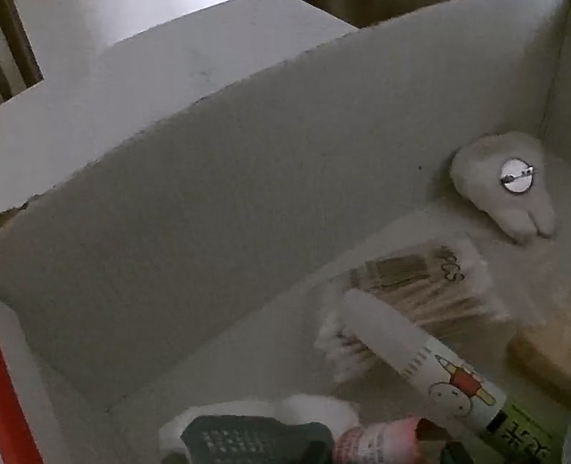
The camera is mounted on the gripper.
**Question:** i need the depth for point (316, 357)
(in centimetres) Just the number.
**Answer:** 22.3

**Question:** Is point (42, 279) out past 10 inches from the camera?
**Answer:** No

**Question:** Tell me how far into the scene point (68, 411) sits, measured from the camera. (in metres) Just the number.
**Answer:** 0.159

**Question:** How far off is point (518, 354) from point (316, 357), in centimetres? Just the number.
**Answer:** 8.4

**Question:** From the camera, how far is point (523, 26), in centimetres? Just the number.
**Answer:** 21.9

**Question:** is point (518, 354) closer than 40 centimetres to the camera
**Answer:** Yes

